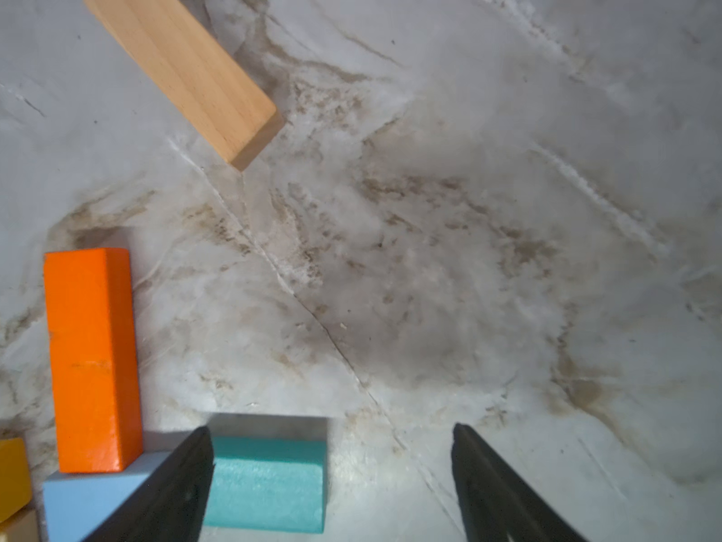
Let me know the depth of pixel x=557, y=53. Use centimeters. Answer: about 13.3cm
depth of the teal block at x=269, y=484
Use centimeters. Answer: about 12.1cm
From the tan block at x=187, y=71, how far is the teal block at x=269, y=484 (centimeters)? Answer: about 15.9cm
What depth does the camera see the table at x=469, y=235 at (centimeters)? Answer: about 13.4cm
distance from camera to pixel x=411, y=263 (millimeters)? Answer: about 134mm
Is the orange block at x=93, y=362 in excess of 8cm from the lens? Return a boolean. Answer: true
